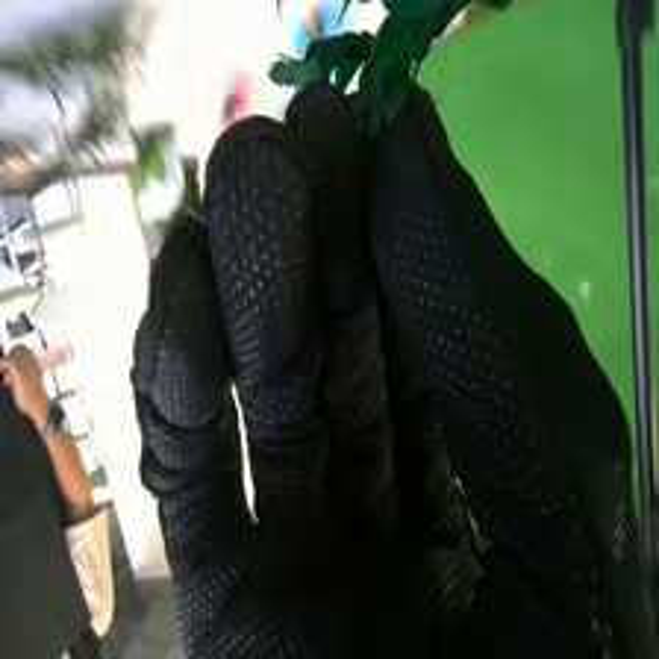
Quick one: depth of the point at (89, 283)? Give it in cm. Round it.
288 cm, roughly.

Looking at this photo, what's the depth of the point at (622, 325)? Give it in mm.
The depth is 1161 mm.

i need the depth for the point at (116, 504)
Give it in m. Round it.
Estimated at 3.29 m.

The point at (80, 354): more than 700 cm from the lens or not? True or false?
False.

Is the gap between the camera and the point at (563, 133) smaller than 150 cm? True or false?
True.

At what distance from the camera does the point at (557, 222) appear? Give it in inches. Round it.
Somewhere near 45 in.

